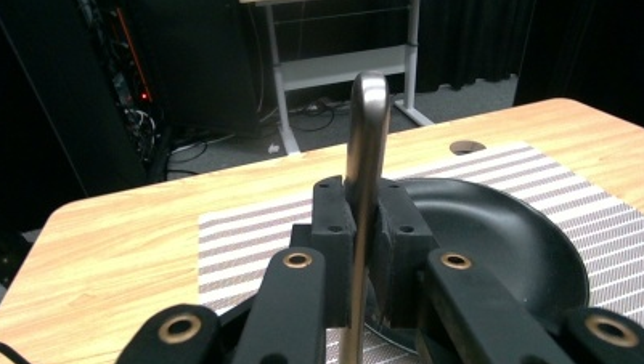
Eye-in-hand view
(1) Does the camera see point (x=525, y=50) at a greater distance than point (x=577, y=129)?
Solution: yes
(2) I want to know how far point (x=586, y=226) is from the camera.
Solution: 34.6cm
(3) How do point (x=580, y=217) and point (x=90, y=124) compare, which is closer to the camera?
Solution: point (x=580, y=217)
